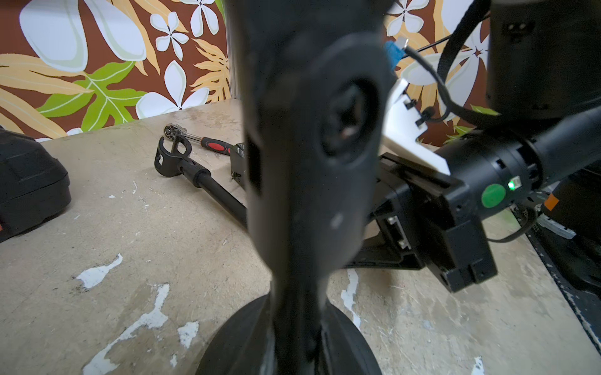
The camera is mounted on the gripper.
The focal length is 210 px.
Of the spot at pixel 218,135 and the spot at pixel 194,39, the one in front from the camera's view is the spot at pixel 218,135.
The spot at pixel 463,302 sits 7.3 inches from the camera.
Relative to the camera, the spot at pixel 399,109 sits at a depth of 5.3 inches.
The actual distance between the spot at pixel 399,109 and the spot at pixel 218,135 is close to 15.1 inches.
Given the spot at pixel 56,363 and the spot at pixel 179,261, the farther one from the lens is the spot at pixel 179,261.
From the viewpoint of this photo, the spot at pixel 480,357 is 6.0 inches away.
